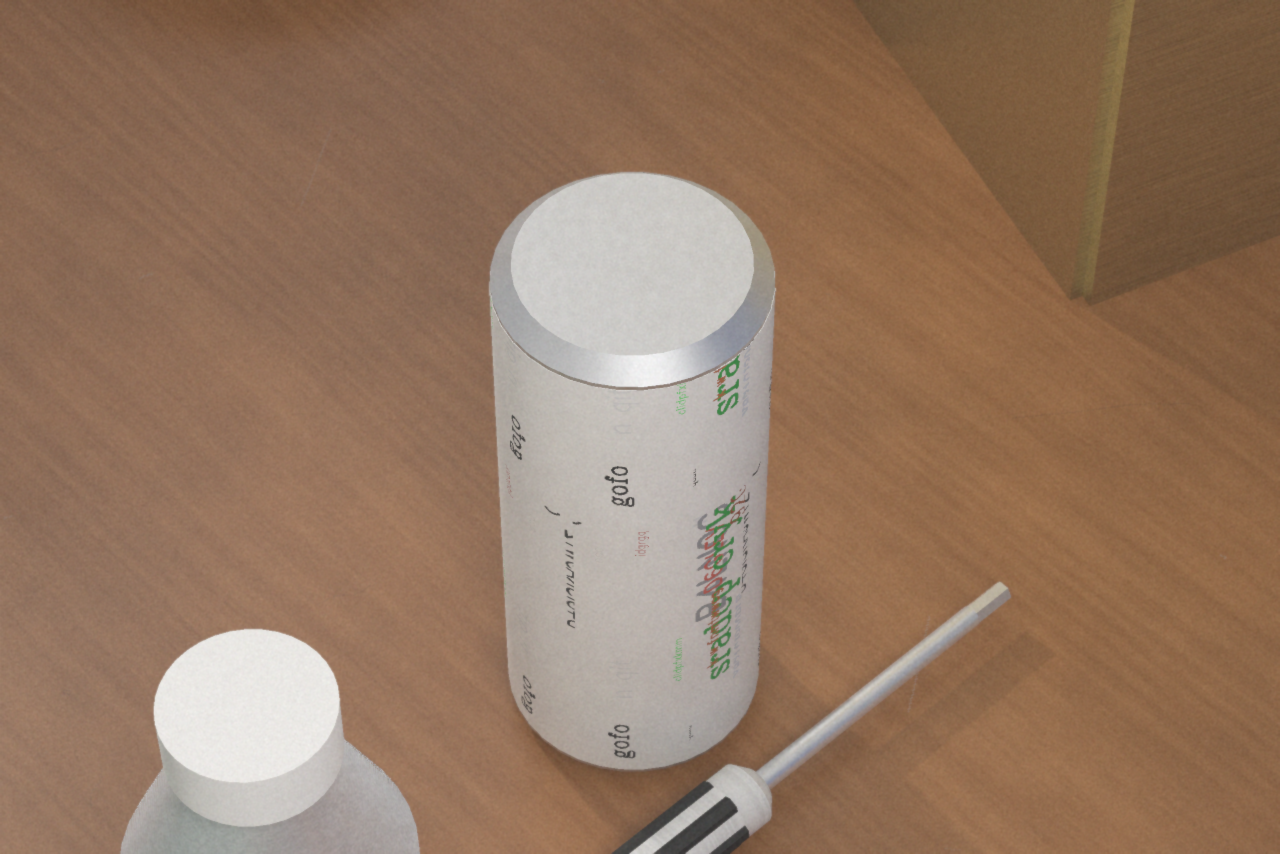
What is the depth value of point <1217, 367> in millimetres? 831 mm
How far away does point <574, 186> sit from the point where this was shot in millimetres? 684 mm
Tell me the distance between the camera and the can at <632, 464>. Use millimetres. 676 mm
